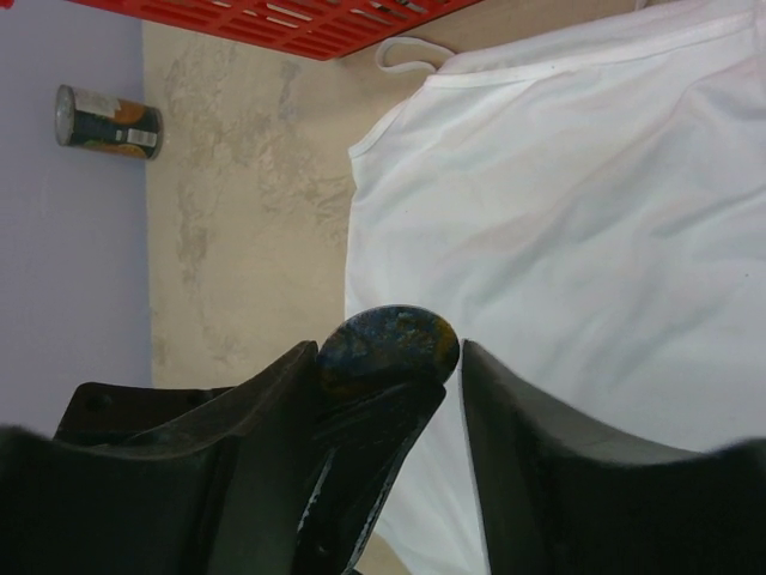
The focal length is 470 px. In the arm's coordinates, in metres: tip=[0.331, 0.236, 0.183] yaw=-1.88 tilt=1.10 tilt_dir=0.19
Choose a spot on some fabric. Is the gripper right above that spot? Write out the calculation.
Fabric: pixel (563, 197)
Where the gripper would land: (388, 351)
Offset right in the picture ≈ -0.011 m, after correcting for the viewing angle (in raw pixels, the point is right of the landing spot)
Offset up in the picture ≈ 0.077 m
Picture right, in the arm's axes = (cos(yaw), sin(yaw)) = (cos(-1.88), sin(-1.88)) = (-0.304, -0.953)
Picture up, in the arm's axes = (-sin(yaw), cos(yaw)) = (0.953, -0.304)
Move = offset right × picture right + offset up × picture up = -0.011 × (-0.304, -0.953) + 0.077 × (0.953, -0.304) = (0.077, -0.013) m
Goal = tip + move = (0.331, 0.236) + (0.077, -0.013) = (0.408, 0.223) m
Distance to move = √(0.077² + (-0.013)²) = 0.078 m
Lined up (within 0.02 m)? 0.078 ≥ 0.02, so no
